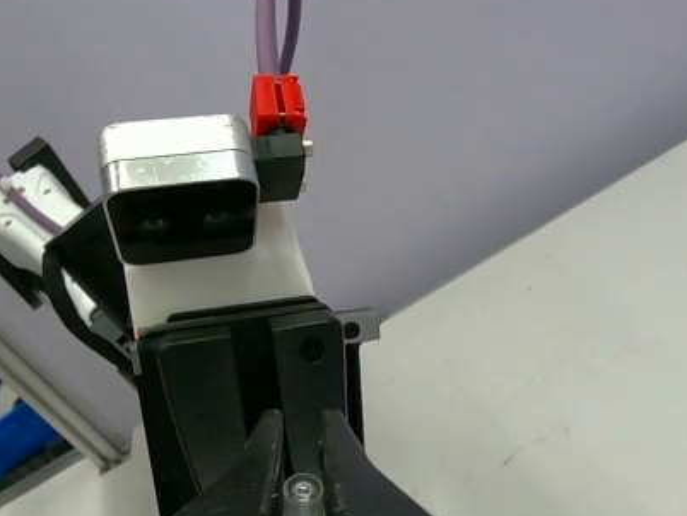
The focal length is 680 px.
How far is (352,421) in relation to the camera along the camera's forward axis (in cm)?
21.1

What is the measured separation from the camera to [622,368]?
570 mm

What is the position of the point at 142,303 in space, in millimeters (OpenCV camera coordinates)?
(-61, 14, 202)

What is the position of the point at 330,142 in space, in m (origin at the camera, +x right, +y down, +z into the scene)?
(-0.014, -0.121, 0.731)

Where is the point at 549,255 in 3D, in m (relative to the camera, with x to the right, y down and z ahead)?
(0.219, -0.001, 0.732)

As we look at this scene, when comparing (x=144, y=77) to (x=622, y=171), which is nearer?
(x=144, y=77)

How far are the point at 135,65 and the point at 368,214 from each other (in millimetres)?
291

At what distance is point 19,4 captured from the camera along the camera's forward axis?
0.607 m

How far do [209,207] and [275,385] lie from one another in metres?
0.057

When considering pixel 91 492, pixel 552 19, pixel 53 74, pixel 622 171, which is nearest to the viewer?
pixel 53 74

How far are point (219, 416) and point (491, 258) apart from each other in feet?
2.047

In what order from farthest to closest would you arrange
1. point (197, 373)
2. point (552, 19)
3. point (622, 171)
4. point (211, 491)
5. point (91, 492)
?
point (622, 171) → point (91, 492) → point (552, 19) → point (197, 373) → point (211, 491)

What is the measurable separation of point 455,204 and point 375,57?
0.638ft

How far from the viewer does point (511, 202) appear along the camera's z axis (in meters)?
0.812

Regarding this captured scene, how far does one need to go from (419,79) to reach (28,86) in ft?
1.266

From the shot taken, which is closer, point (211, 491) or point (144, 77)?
point (211, 491)

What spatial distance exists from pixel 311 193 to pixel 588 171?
333mm

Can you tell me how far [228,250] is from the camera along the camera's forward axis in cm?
21.2

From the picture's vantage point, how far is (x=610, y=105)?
0.789 m

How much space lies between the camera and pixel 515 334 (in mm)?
663

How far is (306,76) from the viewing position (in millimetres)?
696

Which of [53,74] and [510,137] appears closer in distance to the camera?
[53,74]

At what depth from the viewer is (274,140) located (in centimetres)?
19.5
